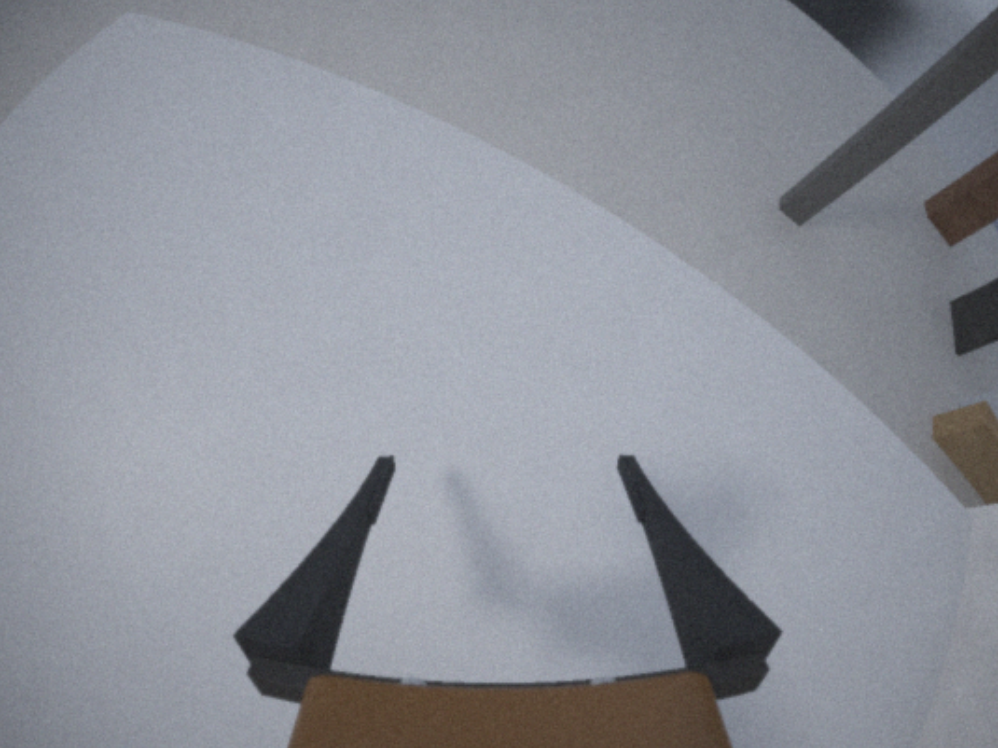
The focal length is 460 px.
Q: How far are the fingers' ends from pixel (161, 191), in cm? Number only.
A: 25.3
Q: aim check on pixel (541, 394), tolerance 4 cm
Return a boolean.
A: True
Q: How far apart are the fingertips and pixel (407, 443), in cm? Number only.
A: 6.3
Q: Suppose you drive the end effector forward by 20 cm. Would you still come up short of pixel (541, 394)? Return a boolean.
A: False
